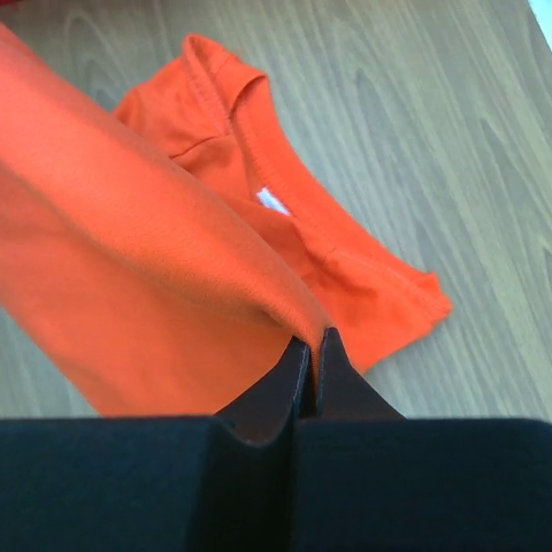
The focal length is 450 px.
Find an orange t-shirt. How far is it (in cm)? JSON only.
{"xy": [161, 250], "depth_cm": 13.2}
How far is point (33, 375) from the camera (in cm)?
26.5
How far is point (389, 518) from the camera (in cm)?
2.9
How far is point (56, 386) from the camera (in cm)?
26.5
